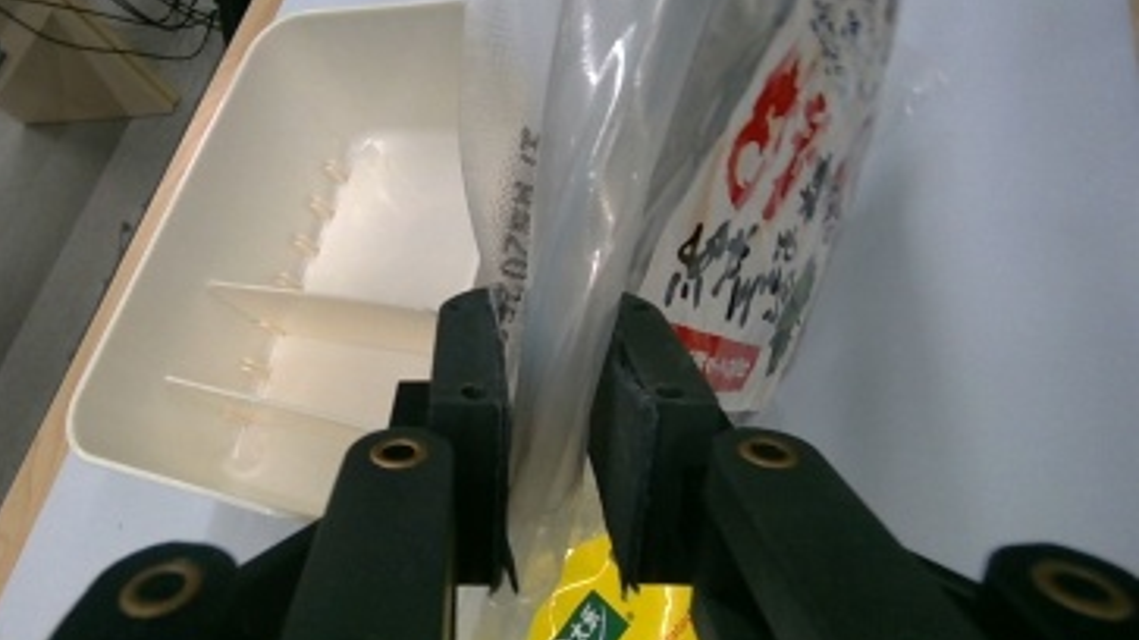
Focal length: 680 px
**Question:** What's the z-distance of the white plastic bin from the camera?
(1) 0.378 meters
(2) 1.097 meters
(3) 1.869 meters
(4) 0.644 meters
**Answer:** 1

